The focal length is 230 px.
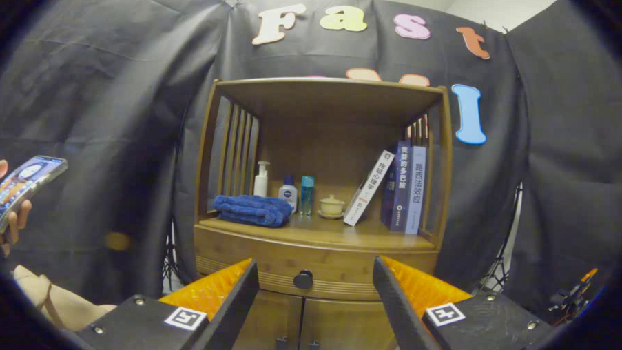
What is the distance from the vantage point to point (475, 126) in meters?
0.739

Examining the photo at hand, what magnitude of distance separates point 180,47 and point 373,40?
90.1cm

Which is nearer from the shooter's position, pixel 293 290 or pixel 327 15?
pixel 293 290

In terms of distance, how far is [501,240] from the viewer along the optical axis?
0.751 metres

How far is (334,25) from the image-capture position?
91.1cm

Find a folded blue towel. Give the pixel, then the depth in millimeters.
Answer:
[252,209], 510 millimeters

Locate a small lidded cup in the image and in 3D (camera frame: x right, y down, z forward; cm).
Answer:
(331, 205), at (6.1, 10.5, 66.6)

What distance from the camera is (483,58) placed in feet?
2.482

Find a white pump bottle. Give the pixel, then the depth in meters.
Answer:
[262, 180], 0.735 meters

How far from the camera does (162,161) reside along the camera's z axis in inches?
31.35

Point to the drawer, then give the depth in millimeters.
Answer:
[312, 266], 407 millimeters

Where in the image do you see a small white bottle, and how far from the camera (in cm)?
(287, 193), 72.8 cm

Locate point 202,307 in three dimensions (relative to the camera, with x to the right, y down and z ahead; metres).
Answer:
(-0.048, 0.066, 0.074)

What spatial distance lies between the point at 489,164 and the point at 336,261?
79.9cm

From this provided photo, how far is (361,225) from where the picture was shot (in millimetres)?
605

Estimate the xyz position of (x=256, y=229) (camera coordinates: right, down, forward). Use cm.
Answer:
(-12.7, 14.3, 49.9)

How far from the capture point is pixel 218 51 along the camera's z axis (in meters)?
0.949

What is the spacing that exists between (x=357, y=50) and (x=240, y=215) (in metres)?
0.925

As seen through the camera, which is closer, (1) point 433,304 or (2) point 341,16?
(1) point 433,304

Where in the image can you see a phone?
(23, 184)

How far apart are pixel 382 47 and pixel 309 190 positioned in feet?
2.688

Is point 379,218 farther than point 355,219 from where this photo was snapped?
Yes

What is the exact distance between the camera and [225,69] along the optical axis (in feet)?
3.099
